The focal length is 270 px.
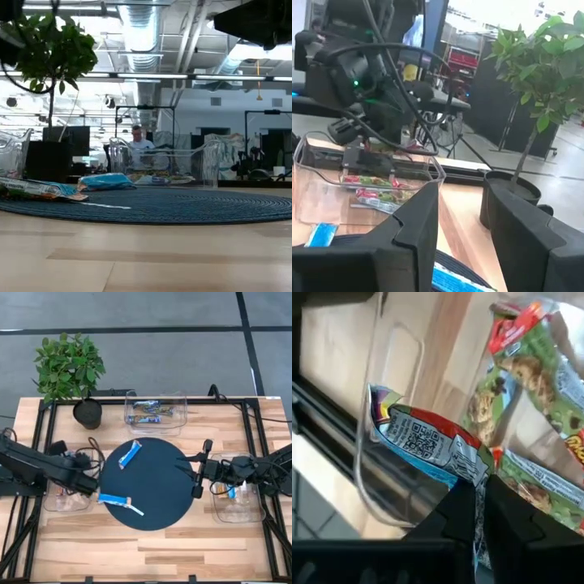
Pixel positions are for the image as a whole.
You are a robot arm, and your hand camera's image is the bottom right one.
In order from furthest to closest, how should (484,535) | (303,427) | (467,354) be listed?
(303,427)
(467,354)
(484,535)

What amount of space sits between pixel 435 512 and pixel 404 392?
9.16 inches

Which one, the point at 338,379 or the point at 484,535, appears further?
the point at 338,379

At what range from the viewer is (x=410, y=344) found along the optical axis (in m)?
0.270

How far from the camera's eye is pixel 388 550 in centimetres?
3.5

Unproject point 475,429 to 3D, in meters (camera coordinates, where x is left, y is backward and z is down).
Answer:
(-0.034, -0.244, -0.008)

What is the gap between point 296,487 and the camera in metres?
2.734

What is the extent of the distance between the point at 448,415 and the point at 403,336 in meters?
0.091

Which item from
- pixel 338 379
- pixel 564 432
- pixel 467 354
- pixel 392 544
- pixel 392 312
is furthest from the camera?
pixel 338 379

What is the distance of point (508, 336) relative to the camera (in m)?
0.181

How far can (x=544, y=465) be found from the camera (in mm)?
217

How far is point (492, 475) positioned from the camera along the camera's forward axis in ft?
0.339

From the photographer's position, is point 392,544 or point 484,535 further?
point 484,535

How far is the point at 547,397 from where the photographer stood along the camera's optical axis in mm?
182

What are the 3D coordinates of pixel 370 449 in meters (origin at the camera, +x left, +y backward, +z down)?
(0.080, -0.333, 0.014)

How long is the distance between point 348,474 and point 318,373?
0.143 metres

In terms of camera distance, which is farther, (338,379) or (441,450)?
(338,379)

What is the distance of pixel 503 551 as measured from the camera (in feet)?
0.234

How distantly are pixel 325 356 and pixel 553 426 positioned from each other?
299mm

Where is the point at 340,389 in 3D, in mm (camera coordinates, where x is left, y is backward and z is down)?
(126, -359, -63)

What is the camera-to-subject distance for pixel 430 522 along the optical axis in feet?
0.221

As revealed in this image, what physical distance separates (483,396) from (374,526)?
0.882 ft
